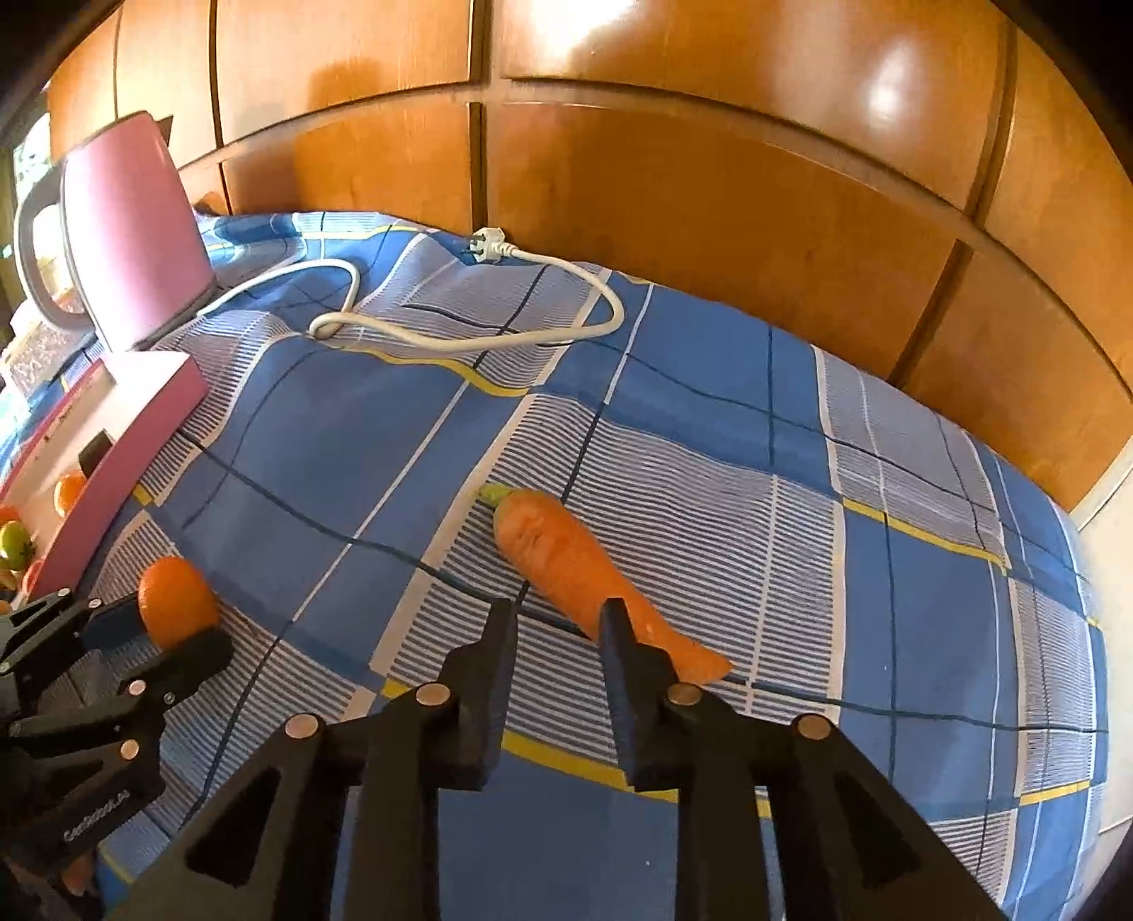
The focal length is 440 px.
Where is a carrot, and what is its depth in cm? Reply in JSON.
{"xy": [540, 538], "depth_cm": 15.1}
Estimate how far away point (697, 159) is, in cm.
22.8
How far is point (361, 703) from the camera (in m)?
0.129
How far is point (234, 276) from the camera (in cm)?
32.5
